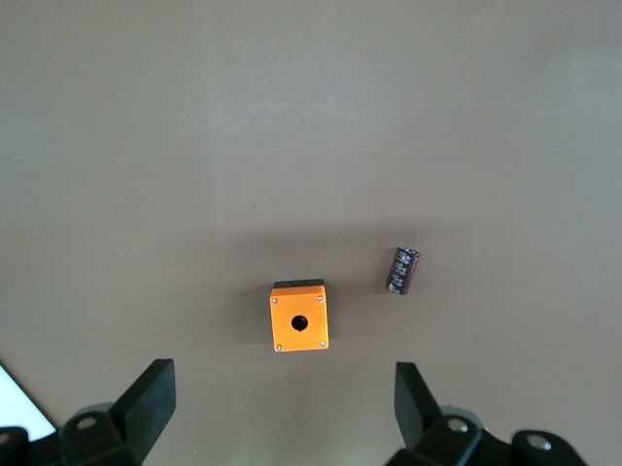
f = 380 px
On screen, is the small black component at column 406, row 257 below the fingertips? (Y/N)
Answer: N
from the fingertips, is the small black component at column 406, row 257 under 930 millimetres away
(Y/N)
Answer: Y
